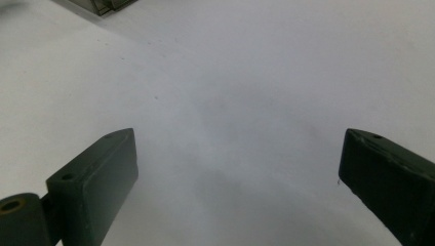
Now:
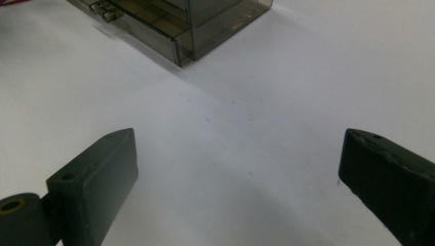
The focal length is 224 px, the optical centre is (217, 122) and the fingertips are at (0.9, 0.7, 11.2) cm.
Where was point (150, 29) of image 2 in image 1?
out of view
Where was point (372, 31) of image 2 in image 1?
out of view
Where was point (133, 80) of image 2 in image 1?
[52, 30]
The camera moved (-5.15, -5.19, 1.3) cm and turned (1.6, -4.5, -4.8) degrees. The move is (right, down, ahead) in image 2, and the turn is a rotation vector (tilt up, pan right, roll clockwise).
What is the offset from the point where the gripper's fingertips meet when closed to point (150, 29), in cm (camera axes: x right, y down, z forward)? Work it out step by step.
Same point in image 1: out of view, so can't triangulate
Estimated depth: about 20.0 cm
Right of the camera = (x - centre x) * depth / focal length = (150 - 217) * 20.0 / 224 = -6.0 cm
Down from the camera = (y - centre y) * depth / focal length = (29 - 122) * 20.0 / 224 = -8.3 cm
From the fingertips = (right, down, depth) - fingertips = (-6.0, -8.3, 20.0) - (0.9, 0.7, 11.2) = (-6.9, -9.0, 8.8) cm
Is that point where the fingertips would close? no
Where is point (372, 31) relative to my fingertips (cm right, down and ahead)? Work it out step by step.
Same point in image 1: out of view, so can't triangulate
Estimated depth: about 24.6 cm
Right of the camera: about 17.3 cm
Down from the camera: about -10.2 cm
From the fingertips = (right, down, depth) - fingertips = (17.3, -10.2, 24.6) - (0.9, 0.7, 11.2) = (16.4, -10.9, 13.4) cm
Is that point where the fingertips would close? no
